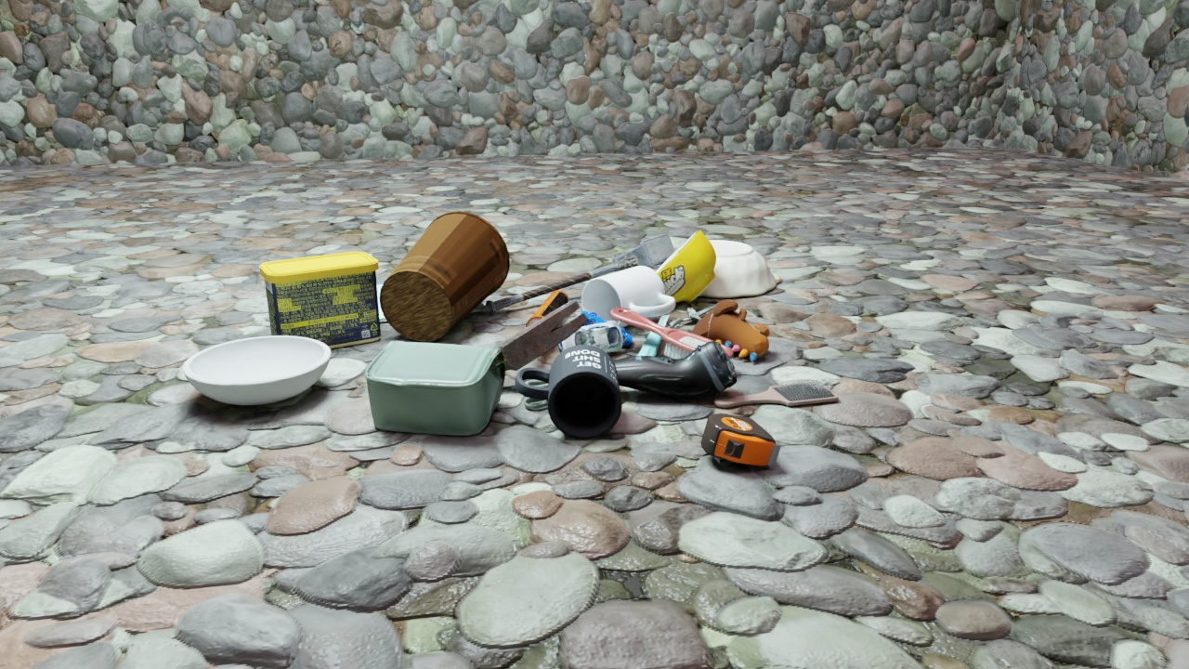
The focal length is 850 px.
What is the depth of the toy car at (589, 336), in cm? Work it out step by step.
Endpoints: (558, 344), (626, 334)
Physical size: about 8.3 cm
Apparent size = sqrt((626 - 558)^2 + (344 - 334)^2) = 69 px
Distance = focal length * physical size / apparent size = 850 * 8.3 / 69 = 102.2 cm
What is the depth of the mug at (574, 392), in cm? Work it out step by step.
Endpoints: (515, 389), (619, 389)
Physical size: about 10.4 cm
Apparent size = 619 - 515 = 104 px
Distance = focal length * physical size / apparent size = 850 * 10.4 / 104 = 85.0 cm
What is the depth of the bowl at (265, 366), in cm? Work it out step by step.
Endpoints: (184, 377), (331, 356)
Physical size: about 16.0 cm
Apparent size = sqrt((331 - 184)^2 + (377 - 356)^2) = 148 px
Distance = focal length * physical size / apparent size = 850 * 16.0 / 148 = 91.9 cm
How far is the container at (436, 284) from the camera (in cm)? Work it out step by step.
Endpoints: (392, 327), (494, 227)
Physical size: about 19.1 cm
Apparent size = sqrt((494 - 392)^2 + (327 - 227)^2) = 143 px
Distance = focal length * physical size / apparent size = 850 * 19.1 / 143 = 113.5 cm
